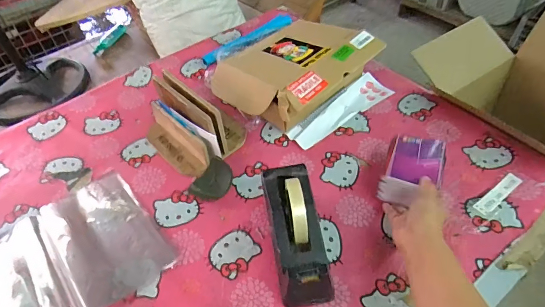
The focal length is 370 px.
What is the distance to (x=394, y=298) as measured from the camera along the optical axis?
0.550m

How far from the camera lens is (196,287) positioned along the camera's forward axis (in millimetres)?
581

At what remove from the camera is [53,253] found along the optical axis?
0.631 m

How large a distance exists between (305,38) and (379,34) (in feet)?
5.176

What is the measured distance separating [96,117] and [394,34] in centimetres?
192.4

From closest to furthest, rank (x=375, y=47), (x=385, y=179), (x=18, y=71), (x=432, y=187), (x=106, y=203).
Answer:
(x=432, y=187)
(x=385, y=179)
(x=106, y=203)
(x=375, y=47)
(x=18, y=71)

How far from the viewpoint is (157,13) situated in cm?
142.8

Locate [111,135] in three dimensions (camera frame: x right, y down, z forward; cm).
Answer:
(-35.7, -4.0, 81.6)

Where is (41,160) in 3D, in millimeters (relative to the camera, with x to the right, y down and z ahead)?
(-489, 16, 782)

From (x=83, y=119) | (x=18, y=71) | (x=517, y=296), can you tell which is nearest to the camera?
(x=83, y=119)

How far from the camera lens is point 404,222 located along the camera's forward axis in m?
0.526

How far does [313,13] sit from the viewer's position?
1.636 meters

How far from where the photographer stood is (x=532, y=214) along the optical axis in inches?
24.39

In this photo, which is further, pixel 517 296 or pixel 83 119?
pixel 517 296

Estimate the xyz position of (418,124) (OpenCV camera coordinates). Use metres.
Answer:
(0.305, -0.060, 0.773)

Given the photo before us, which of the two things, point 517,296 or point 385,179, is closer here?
point 385,179

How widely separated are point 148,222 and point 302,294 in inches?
12.35

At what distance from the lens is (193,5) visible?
1478mm

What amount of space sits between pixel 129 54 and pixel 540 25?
1.465 meters

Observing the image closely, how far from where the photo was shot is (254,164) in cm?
73.9

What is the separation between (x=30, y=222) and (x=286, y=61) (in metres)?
0.580

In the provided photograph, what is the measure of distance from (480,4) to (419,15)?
13.85 inches
